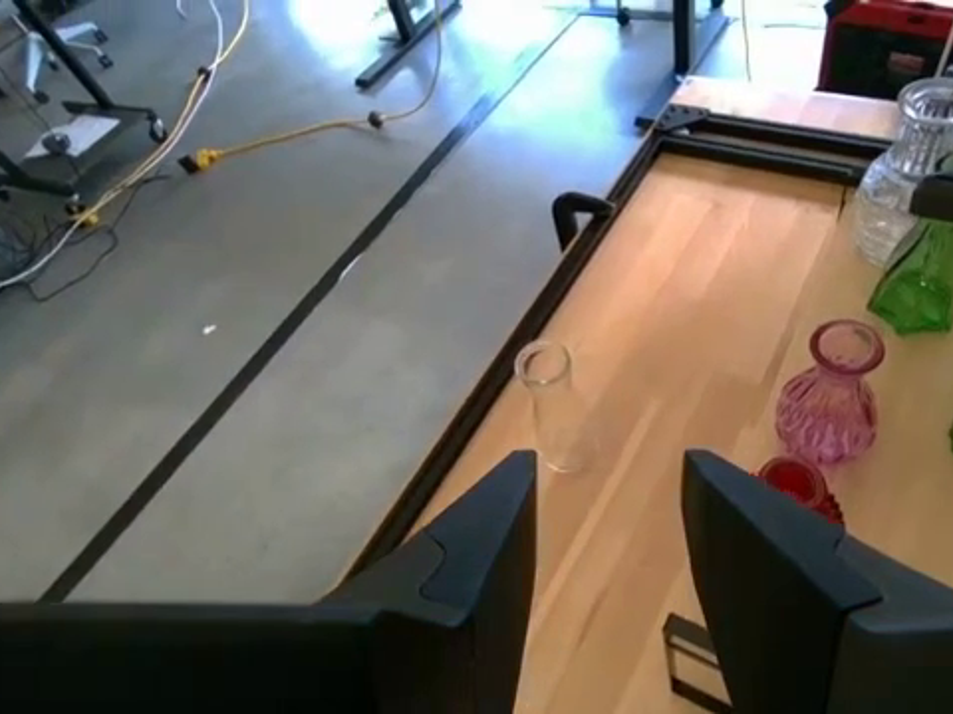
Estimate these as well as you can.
- how far sideways is the pink translucent bottle-shaped vase at (826, 407) from the tool tip
Use centimeters. Positive means right.
= 15.3
- Robot self-check: advance 10 cm in gripper direction; still short of the pink translucent bottle-shaped vase at (826, 407)?
= yep
